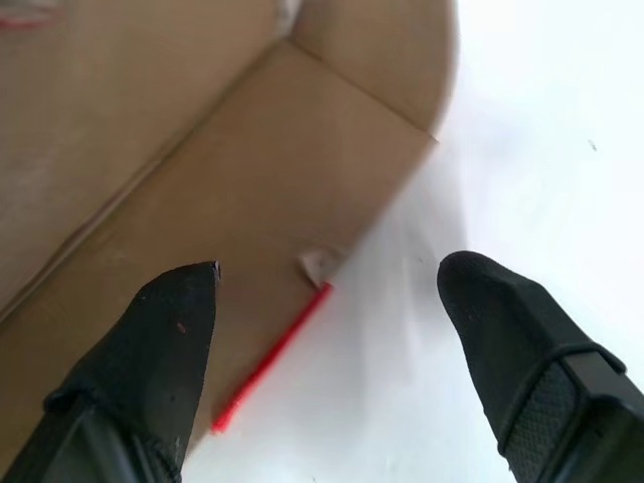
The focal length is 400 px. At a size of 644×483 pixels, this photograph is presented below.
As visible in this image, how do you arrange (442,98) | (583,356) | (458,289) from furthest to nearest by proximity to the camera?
(442,98)
(458,289)
(583,356)

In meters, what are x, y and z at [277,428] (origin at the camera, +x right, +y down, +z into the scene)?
(-0.009, 0.047, 0.098)

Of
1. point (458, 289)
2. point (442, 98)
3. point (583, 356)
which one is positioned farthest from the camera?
point (442, 98)

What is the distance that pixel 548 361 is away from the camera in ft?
0.20

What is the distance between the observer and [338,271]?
0.11 m

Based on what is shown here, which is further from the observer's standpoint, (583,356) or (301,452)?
(301,452)

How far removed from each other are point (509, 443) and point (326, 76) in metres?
0.11

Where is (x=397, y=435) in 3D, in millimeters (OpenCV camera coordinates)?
(22, 50, 101)

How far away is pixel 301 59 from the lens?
0.430 ft

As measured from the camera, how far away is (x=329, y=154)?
4.65 inches

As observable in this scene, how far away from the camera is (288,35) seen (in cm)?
13.2

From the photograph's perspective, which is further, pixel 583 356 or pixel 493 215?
pixel 493 215

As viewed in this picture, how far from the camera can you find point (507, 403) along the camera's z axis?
69 millimetres

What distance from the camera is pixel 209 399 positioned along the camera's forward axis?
0.09m

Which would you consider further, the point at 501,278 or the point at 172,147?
the point at 172,147

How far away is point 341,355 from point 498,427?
0.04 meters

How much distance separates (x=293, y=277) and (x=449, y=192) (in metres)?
0.06

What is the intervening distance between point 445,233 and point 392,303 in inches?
1.07

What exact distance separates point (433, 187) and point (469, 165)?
1.5cm

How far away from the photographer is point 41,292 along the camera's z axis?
103 mm

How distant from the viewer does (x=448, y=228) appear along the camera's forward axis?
0.12 meters

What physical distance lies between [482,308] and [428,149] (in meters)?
0.06

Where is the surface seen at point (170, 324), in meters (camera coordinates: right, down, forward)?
(-0.025, 0.015, 0.068)
